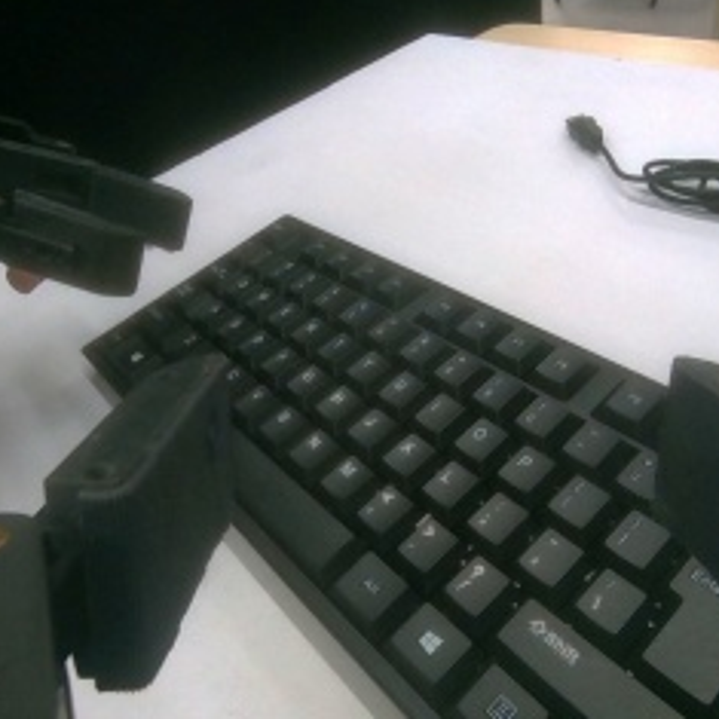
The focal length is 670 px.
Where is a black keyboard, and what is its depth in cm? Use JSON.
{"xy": [445, 442], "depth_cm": 22.0}
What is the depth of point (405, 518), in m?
0.200
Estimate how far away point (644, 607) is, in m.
0.165
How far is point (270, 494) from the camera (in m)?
0.221
